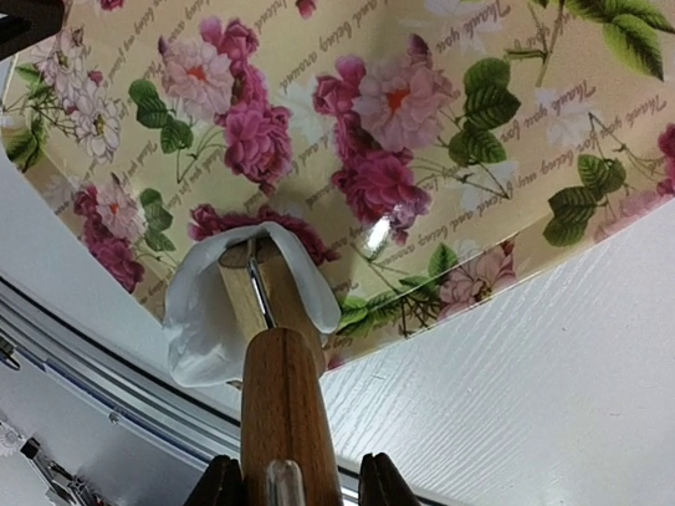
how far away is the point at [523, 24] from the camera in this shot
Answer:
10.1cm.
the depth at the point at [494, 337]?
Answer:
17.1cm.
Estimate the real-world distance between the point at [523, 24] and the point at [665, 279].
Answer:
10.8cm.
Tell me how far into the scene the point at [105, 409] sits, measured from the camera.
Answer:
31.4cm.
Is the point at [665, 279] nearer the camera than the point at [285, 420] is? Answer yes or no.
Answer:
No.
